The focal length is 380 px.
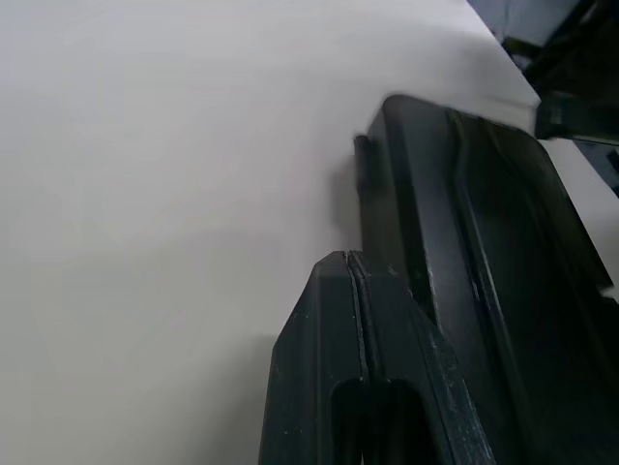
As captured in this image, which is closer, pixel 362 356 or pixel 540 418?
pixel 362 356

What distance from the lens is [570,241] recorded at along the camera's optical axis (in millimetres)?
130

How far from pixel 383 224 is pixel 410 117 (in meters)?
0.046

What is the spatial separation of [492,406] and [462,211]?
59 millimetres

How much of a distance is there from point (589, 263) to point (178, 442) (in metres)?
0.137

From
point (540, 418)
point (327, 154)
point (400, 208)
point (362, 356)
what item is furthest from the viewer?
point (327, 154)

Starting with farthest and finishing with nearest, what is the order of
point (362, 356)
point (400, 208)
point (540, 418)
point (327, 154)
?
point (327, 154)
point (400, 208)
point (540, 418)
point (362, 356)

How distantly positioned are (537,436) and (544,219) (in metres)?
0.076

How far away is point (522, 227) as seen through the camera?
12.6 centimetres

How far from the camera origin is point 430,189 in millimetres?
123

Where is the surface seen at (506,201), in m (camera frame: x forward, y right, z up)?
(0.131, 0.068, 0.011)

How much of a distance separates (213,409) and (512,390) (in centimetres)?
7.2

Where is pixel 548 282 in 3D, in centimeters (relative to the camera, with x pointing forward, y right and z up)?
(11.5, 7.2, -1.5)

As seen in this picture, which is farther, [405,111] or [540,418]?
[405,111]

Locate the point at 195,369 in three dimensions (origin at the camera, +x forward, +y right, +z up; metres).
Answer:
(0.099, -0.030, -0.036)

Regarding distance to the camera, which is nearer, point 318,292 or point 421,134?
point 318,292

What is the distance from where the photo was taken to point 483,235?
4.64 inches

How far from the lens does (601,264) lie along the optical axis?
0.131m

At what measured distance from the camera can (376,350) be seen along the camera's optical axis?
59mm

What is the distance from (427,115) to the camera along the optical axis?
0.148m

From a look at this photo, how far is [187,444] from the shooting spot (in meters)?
0.089

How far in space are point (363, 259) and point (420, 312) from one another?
0.079 feet

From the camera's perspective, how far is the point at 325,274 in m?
0.075
